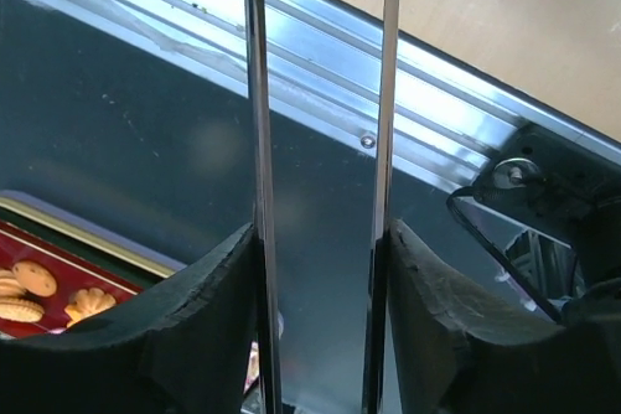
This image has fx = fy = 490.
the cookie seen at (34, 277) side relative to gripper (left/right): left
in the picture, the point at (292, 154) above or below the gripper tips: above
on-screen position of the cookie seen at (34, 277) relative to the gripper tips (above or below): below
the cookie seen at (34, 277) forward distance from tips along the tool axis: 136 mm
